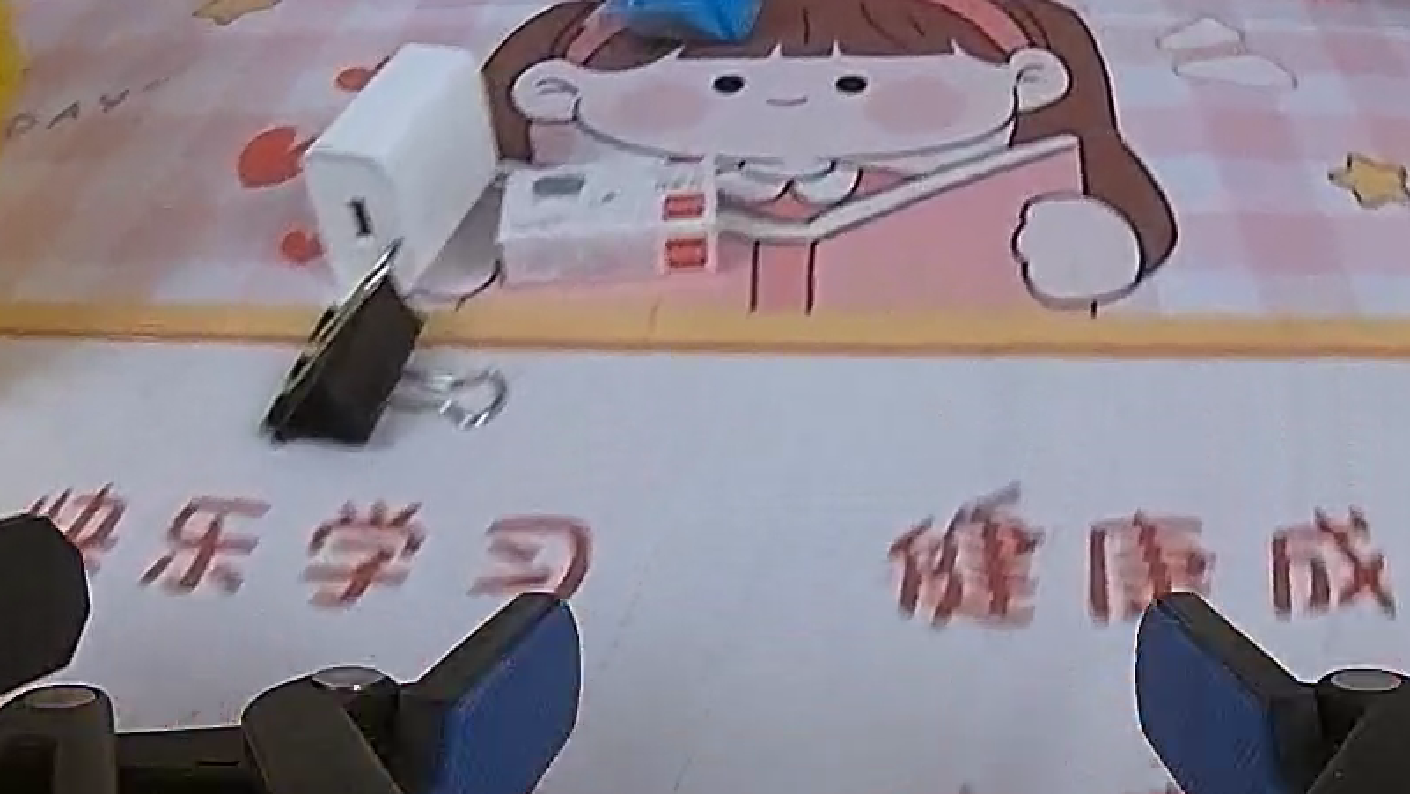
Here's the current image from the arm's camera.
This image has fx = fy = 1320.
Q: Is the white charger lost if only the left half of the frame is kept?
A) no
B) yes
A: A
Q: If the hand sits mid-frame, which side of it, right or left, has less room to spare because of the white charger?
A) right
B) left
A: B
